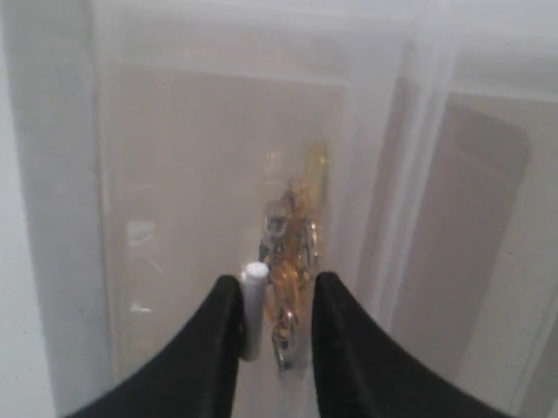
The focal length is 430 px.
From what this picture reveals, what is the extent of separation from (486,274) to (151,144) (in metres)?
0.119

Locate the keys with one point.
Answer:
(294, 248)

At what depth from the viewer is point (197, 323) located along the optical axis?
8.9cm

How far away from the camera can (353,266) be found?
0.453ft

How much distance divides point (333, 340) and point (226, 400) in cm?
3.2

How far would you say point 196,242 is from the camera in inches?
4.93

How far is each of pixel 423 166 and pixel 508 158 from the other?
0.028 metres

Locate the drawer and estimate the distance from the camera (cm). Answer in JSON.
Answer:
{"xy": [175, 174], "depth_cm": 11.7}

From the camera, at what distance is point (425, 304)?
0.151 m

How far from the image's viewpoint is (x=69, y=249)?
113mm

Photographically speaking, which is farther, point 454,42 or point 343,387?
point 454,42

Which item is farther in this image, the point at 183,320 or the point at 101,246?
the point at 183,320

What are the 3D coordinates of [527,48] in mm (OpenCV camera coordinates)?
(66, -38, 115)

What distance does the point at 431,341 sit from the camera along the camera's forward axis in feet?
0.522

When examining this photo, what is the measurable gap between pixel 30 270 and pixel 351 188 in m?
0.090

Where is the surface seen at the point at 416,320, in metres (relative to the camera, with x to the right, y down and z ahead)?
(0.049, 0.046, 0.153)

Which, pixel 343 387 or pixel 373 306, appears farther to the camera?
pixel 373 306

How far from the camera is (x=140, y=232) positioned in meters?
0.118

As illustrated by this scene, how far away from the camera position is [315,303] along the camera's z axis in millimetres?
110

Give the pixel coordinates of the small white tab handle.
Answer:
(254, 305)
